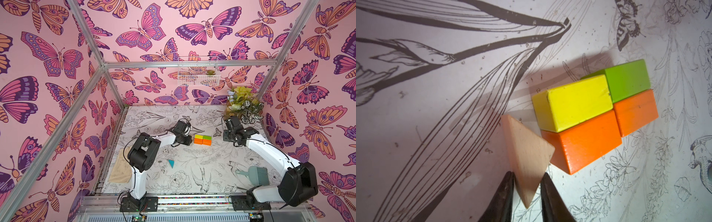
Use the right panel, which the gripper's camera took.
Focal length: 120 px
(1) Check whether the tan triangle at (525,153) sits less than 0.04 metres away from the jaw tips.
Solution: yep
